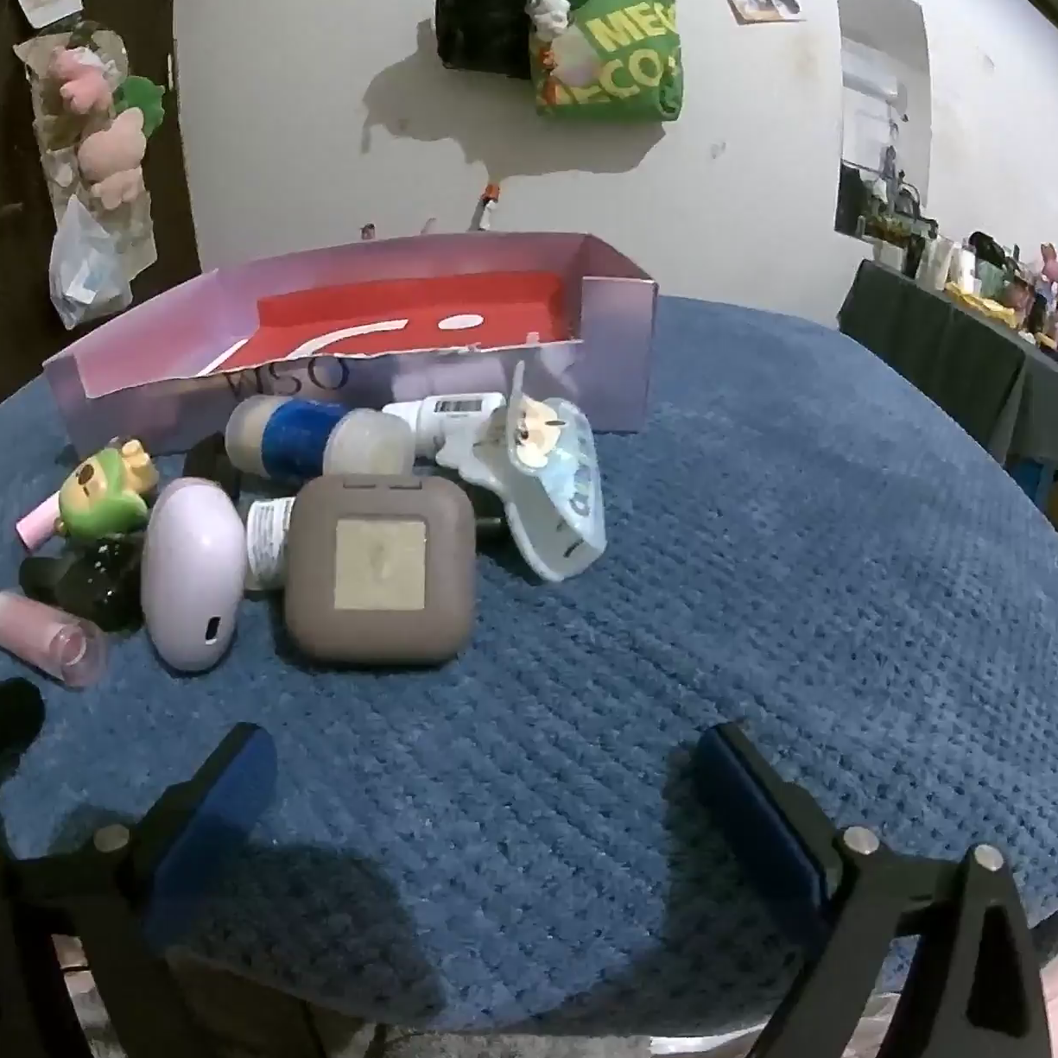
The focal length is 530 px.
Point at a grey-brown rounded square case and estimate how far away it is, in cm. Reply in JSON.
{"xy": [377, 554], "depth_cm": 13.1}
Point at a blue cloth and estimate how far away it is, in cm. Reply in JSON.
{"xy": [488, 842], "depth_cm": 10.3}
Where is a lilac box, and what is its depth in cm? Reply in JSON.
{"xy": [180, 378], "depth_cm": 20.8}
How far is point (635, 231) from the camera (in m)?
1.062
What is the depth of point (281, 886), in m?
0.095
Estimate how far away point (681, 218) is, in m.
1.006
